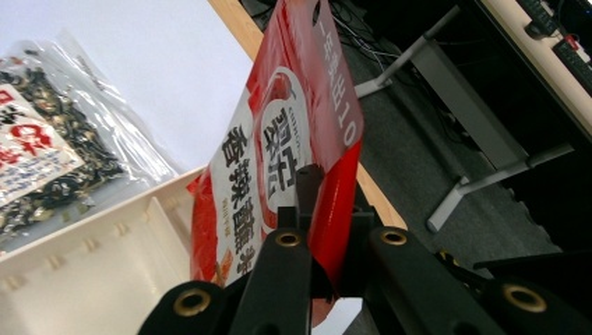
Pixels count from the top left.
Operator: how far away is the packet @ (48, 152) from the camera in this shot
Roughly is fine. Don't use digits.
Robot: twenty-six centimetres
Operator: The spot at pixel (461, 180) — depth? Roughly is fine. Don't use digits.
Robot: one hundred seventy-eight centimetres
Operator: Looking at this photo, what's the depth of the metal table leg @ (450, 204)? Roughly is fine. Don't use digits.
Robot: one hundred sixty-two centimetres
Operator: How far does the camera sit from the spot at pixel (485, 211)? Roughly is fine. Don't use digits.
Robot: one hundred eighty-one centimetres
Operator: How far back from the lens is the spot at pixel (102, 141)? Roughly is fine. Don't use digits.
Robot: twenty-nine centimetres
